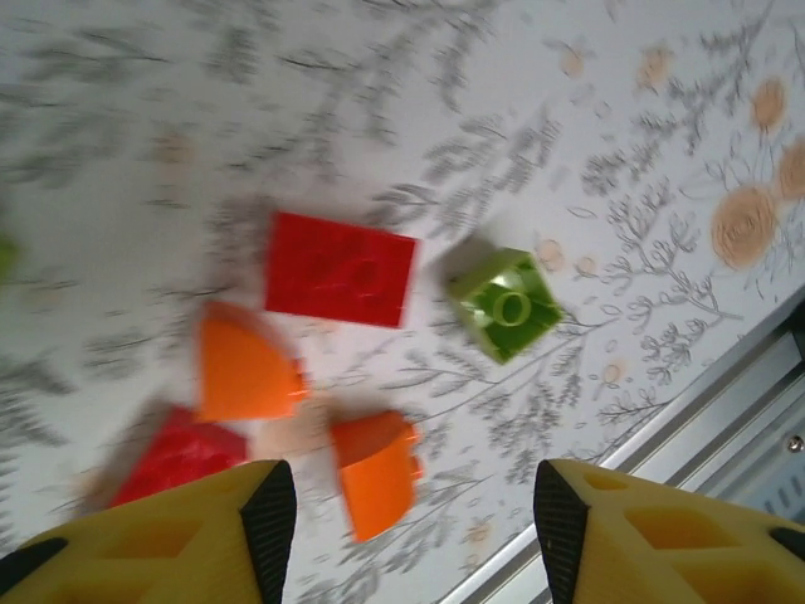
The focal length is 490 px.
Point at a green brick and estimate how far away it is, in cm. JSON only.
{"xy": [505, 302], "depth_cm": 18.2}
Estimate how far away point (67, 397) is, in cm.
16.4
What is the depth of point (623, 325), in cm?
22.5
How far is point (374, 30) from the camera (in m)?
0.169
